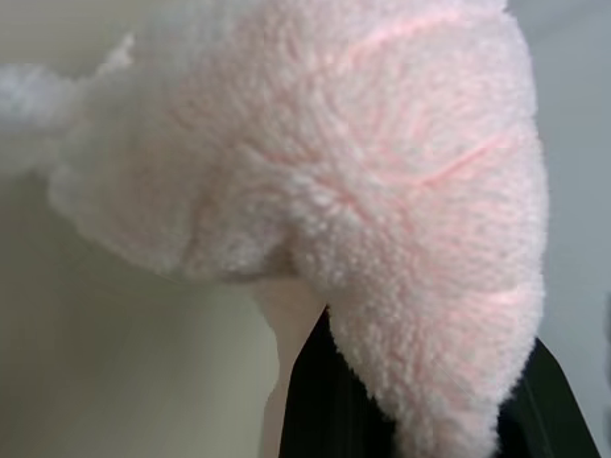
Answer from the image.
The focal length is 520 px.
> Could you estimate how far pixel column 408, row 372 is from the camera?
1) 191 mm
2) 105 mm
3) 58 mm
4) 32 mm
3) 58 mm
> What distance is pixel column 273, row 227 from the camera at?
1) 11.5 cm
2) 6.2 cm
2) 6.2 cm
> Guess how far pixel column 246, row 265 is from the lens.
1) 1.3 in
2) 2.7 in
2) 2.7 in
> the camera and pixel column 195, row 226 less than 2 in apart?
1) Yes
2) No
2) No
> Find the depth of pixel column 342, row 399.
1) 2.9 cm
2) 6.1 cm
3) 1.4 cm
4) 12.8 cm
2) 6.1 cm
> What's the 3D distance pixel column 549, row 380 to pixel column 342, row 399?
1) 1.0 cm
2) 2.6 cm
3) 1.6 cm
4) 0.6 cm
2) 2.6 cm
